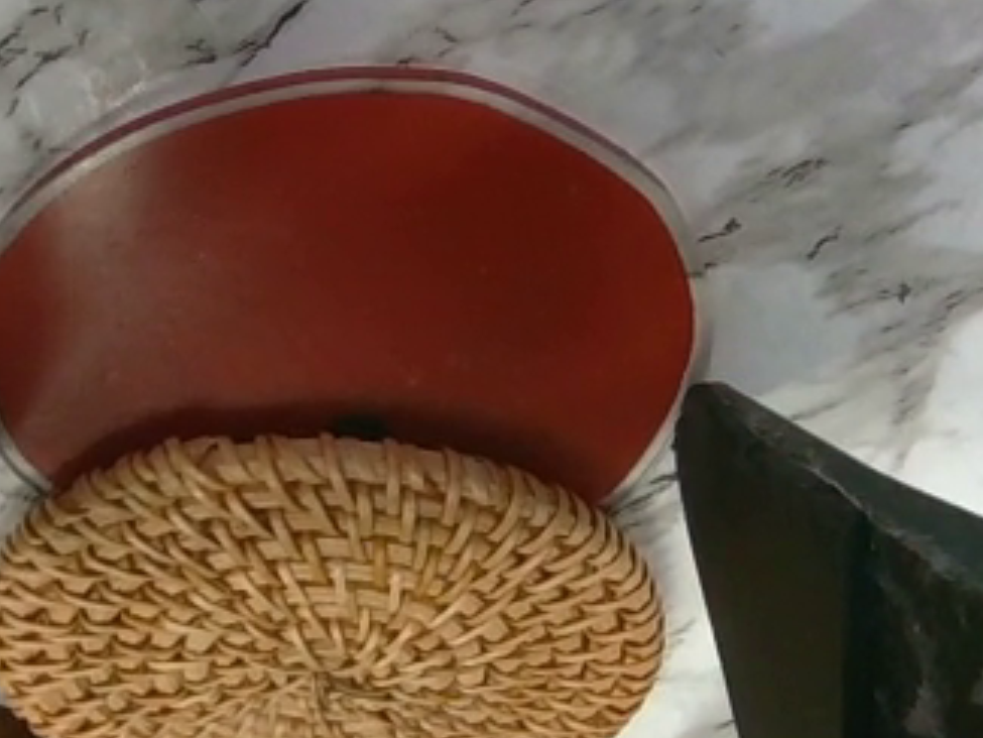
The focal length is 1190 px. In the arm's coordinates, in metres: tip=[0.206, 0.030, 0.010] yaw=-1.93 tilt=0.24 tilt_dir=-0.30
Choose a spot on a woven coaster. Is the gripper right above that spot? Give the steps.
Woven coaster: pixel (273, 627)
Spot straight below the gripper: (326, 414)
Gap right in the picture ≈ -0.008 m
Gap up in the picture ≈ -0.033 m
Picture right, in the arm's axes = (cos(yaw), sin(yaw)) = (cos(-1.93), sin(-1.93)) = (-0.352, -0.936)
Picture up, in the arm's axes = (-sin(yaw), cos(yaw)) = (0.936, -0.352)
Move = gap right × picture right + gap up × picture up = -0.008 × (-0.352, -0.936) + (-0.033) × (0.936, -0.352) = (-0.028, 0.019) m
New position = tip + move = (0.206, 0.030) + (-0.028, 0.019) = (0.178, 0.049) m
Length of the move = √((-0.028)² + 0.019²) = 0.034 m
Lined up (within 0.02 m)? 0.034 ≥ 0.02, so no
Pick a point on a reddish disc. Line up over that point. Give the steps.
Reddish disc: pixel (385, 252)
Spot straight below the gripper: (326, 414)
Gap right in the picture ≈ 0.009 m
Gap up in the picture ≈ 0.026 m
Picture right, in the arm's axes = (cos(yaw), sin(yaw)) = (cos(-1.93), sin(-1.93)) = (-0.352, -0.936)
Picture up, in the arm's axes = (-sin(yaw), cos(yaw)) = (0.936, -0.352)
Move = gap right × picture right + gap up × picture up = 0.009 × (-0.352, -0.936) + 0.026 × (0.936, -0.352) = (0.021, -0.018) m
New position = tip + move = (0.206, 0.030) + (0.021, -0.018) = (0.227, 0.012) m
Length of the move = √(0.021² + (-0.018)²) = 0.028 m
Lined up before moving (within 0.02 m)? 0.028 ≥ 0.02, so no
